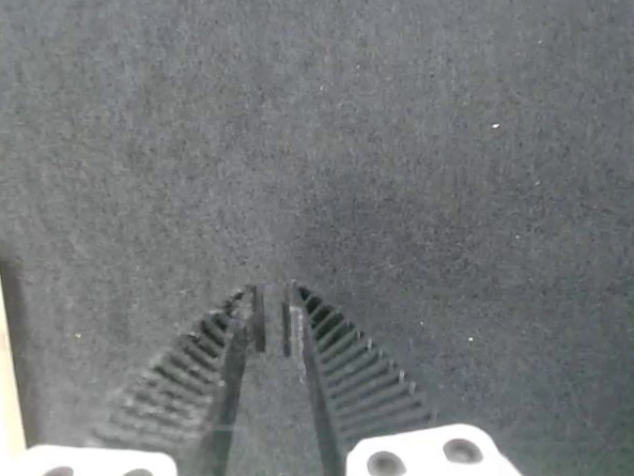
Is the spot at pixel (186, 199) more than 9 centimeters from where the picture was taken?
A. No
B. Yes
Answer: B
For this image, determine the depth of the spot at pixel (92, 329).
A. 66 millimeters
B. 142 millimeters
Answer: B
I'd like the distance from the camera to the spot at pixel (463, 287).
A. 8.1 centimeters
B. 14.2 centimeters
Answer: B
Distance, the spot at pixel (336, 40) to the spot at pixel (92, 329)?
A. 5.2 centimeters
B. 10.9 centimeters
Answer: B
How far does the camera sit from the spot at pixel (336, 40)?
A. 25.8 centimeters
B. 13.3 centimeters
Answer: B
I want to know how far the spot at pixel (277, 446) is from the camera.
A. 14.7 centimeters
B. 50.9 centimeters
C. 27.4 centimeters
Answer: A
